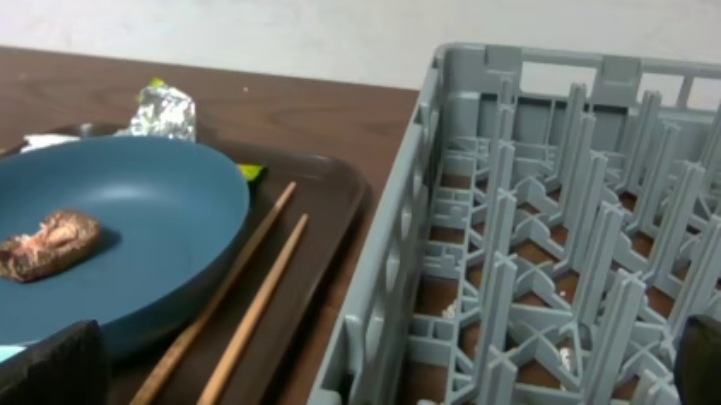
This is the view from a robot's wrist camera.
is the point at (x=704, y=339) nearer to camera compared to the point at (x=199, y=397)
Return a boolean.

true

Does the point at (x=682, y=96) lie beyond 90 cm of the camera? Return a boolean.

false

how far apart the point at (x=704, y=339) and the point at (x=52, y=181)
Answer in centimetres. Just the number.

42.1

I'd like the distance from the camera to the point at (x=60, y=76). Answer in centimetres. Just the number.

64.7

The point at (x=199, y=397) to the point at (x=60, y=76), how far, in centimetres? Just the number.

51.0

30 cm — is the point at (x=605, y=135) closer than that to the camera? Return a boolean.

false

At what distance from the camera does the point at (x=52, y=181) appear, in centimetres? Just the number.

40.3

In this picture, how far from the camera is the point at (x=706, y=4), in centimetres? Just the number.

49.3

